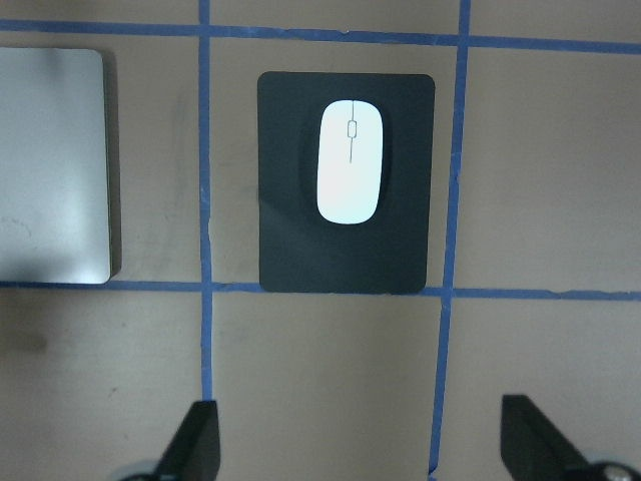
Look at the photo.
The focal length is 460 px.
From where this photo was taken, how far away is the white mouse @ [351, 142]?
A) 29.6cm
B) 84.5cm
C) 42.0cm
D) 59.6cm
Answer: C
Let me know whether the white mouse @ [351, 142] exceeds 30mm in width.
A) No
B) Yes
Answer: B
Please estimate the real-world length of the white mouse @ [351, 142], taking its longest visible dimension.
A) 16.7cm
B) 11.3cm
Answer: B
